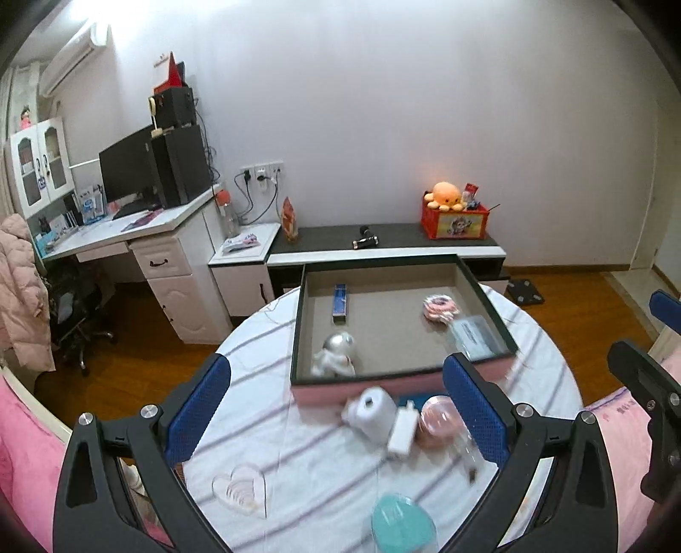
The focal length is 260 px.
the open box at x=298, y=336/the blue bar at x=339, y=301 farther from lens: blue bar
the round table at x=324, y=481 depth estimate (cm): 21
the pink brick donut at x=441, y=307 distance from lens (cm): 37
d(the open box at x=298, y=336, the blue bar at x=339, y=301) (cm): 11
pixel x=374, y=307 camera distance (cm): 43
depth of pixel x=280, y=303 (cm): 46
